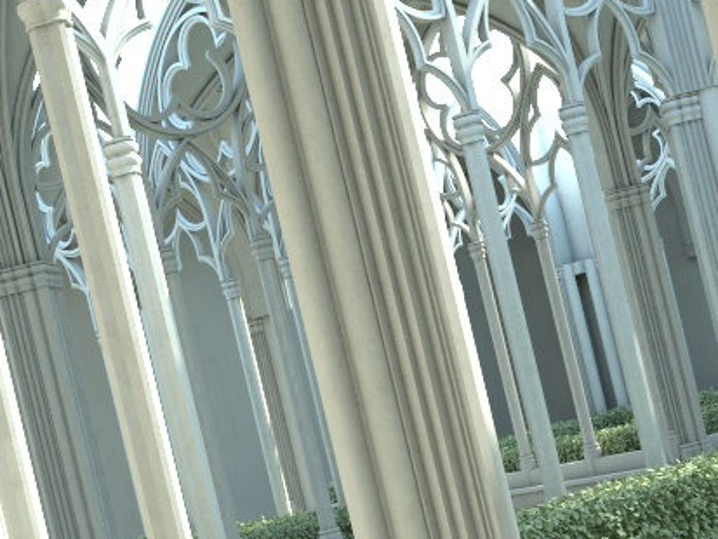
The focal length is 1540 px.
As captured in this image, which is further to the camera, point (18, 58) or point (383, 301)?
point (18, 58)

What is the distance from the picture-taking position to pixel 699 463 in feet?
39.7

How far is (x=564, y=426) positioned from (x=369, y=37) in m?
25.3

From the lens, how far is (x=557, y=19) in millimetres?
13493

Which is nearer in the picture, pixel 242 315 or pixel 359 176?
pixel 359 176

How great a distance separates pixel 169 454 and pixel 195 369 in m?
9.31

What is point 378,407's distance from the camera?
5.14m

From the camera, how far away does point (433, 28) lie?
76.9 feet

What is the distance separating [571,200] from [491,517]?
2841 centimetres

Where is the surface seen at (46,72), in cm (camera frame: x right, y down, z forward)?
(-135, -85, 671)

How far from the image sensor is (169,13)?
2021 centimetres

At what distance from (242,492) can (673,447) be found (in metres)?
12.8

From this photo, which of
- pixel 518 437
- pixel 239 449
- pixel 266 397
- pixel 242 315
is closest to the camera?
pixel 242 315

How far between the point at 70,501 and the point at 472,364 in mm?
9834

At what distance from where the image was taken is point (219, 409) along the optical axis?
31.4m

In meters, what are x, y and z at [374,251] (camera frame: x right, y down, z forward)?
(0.05, -0.06, 5.21)

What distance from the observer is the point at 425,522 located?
201 inches

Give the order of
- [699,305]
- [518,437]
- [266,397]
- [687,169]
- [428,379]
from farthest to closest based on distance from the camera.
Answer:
1. [699,305]
2. [266,397]
3. [518,437]
4. [687,169]
5. [428,379]

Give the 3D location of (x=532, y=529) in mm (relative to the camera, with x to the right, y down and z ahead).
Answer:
(1192, 1780, 10511)

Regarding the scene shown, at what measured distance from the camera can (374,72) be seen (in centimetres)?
522

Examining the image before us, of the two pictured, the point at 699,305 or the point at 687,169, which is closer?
the point at 687,169

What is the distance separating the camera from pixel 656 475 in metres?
12.4

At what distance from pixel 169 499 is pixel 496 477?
1.92 metres
